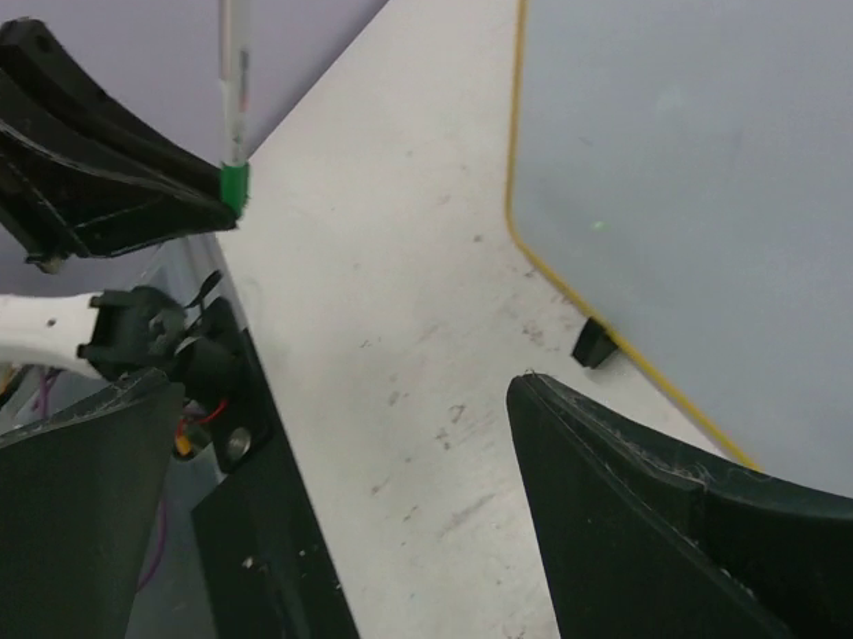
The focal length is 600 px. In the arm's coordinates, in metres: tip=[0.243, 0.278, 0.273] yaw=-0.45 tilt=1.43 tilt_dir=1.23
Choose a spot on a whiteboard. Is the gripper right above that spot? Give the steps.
Whiteboard: pixel (728, 161)
Spot straight below the gripper: (644, 525)
Offset right in the image ≈ 0.096 m
Offset up in the image ≈ 0.114 m
Image right, in the arm's axes = (cos(yaw), sin(yaw)) = (cos(-0.45), sin(-0.45)) = (0.900, -0.435)
Image up, in the arm's axes = (-sin(yaw), cos(yaw)) = (0.435, 0.900)
Move = offset right × image right + offset up × image up = 0.096 × (0.900, -0.435) + 0.114 × (0.435, 0.900) = (0.136, 0.061) m
New position = tip + move = (0.243, 0.278) + (0.136, 0.061) = (0.379, 0.339) m
Length of the move = √(0.136² + 0.061²) = 0.149 m
Lined up (within 0.02 m)? 0.149 ≥ 0.02, so no
